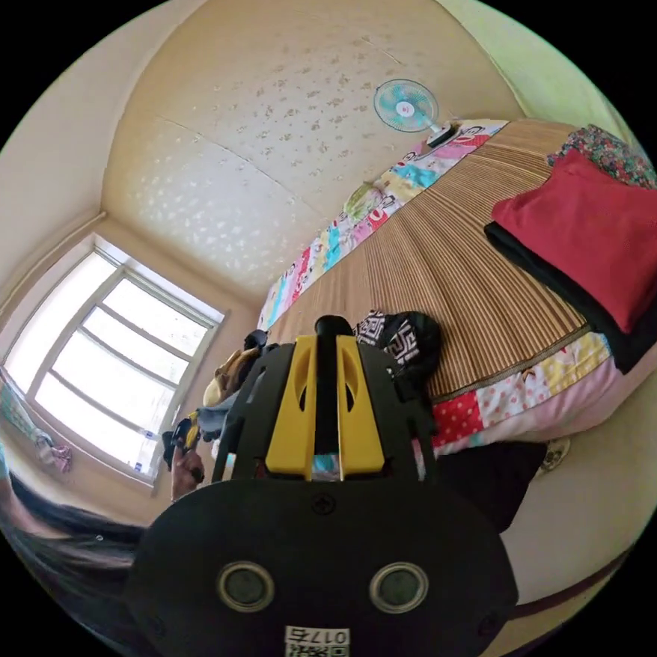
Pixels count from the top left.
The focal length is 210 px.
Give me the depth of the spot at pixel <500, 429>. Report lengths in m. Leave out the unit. 0.23
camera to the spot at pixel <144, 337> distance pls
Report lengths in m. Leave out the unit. 1.67
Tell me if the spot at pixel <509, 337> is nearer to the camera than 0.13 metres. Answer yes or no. no
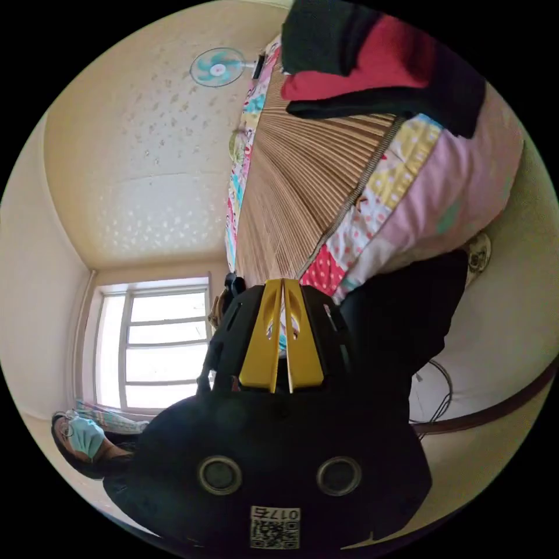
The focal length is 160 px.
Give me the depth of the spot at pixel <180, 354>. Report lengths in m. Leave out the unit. 1.89
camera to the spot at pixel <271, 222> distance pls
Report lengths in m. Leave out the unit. 0.54
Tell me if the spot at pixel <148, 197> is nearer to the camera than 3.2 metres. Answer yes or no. yes
